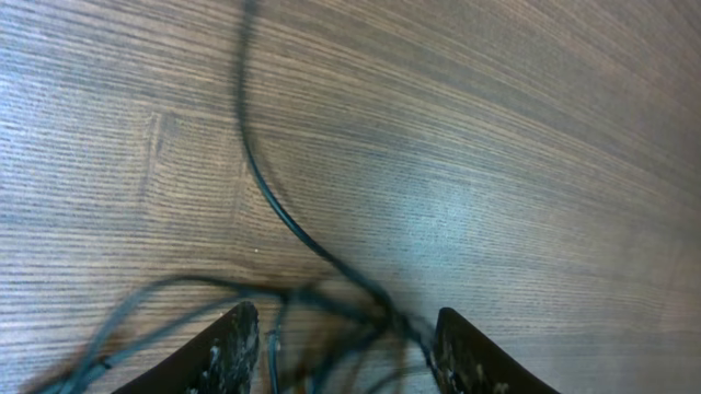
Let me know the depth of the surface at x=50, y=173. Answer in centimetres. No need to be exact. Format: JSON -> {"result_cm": 13}
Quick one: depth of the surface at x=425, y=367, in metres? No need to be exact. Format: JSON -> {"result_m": 0.22}
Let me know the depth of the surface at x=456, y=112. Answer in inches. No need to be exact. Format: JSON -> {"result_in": 8}
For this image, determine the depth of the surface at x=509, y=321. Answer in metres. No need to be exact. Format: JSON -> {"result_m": 0.25}
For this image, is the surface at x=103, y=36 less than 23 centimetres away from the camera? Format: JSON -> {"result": true}
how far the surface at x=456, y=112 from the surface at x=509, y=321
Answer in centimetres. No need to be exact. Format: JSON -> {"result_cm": 16}
